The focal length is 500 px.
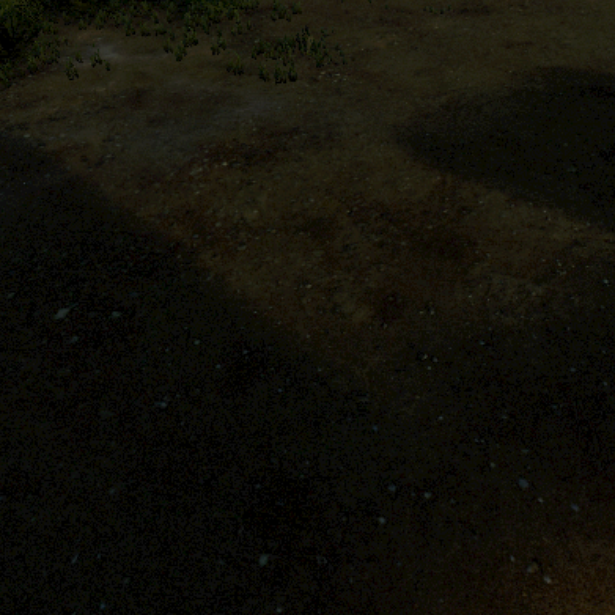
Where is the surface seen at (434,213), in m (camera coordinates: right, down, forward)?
(1.88, -1.42, 7.39)

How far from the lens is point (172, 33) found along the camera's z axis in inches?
555

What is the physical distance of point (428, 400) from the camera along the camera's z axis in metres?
5.17

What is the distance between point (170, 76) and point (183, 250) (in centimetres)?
748

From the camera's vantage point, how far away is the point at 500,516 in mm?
4314

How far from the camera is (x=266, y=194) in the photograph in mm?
8047

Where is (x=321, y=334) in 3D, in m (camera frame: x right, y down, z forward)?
(0.16, 0.29, 5.91)

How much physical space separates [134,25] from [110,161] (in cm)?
943

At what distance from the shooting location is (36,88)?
12.2 m

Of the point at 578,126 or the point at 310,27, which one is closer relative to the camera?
the point at 578,126

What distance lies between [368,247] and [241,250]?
5.86 feet

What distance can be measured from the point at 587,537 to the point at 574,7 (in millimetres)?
15193

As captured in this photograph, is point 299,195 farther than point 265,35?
No

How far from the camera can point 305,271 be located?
669 centimetres

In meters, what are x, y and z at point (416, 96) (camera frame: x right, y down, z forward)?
(2.30, -4.50, 10.43)

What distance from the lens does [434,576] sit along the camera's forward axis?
4.01 meters

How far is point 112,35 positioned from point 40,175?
8763mm

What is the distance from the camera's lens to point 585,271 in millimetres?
6322

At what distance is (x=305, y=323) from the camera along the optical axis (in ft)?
19.9

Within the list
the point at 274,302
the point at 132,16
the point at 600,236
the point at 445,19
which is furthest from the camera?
the point at 132,16

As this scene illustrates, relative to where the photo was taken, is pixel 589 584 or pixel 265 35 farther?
pixel 265 35

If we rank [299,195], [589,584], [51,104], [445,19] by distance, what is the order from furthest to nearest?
[445,19] > [51,104] > [299,195] > [589,584]

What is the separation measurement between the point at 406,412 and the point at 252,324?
209cm
